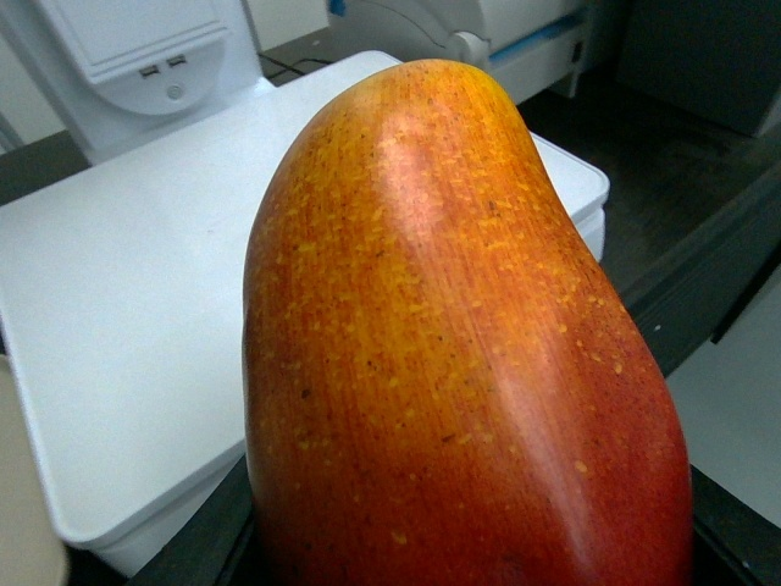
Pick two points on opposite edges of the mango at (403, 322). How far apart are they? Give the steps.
True span ≈ 5.6 cm
Edges: (244, 322), (633, 322)
Apparent span = 633 − 244 = 389 px
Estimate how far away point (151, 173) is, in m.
0.364
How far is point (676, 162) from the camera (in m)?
0.456
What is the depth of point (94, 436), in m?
0.230
